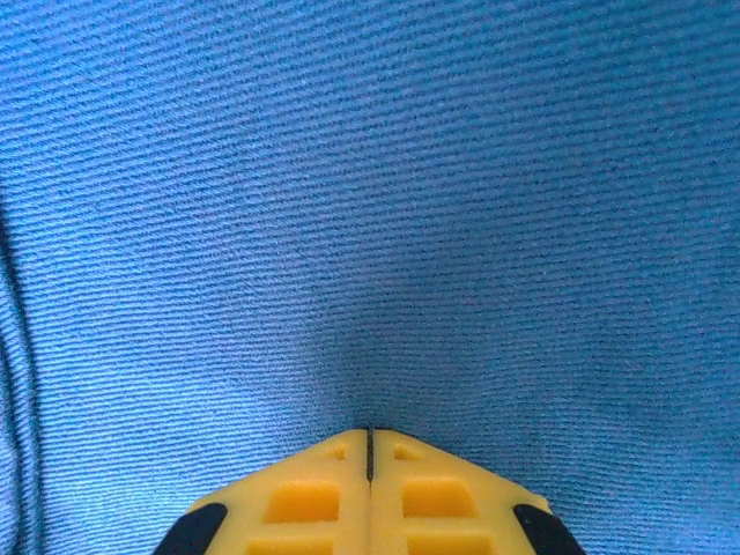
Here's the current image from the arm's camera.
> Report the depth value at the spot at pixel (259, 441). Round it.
10cm
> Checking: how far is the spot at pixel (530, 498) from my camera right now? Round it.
6cm
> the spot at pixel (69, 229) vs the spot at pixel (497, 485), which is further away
the spot at pixel (69, 229)
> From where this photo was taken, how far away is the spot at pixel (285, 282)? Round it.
9cm
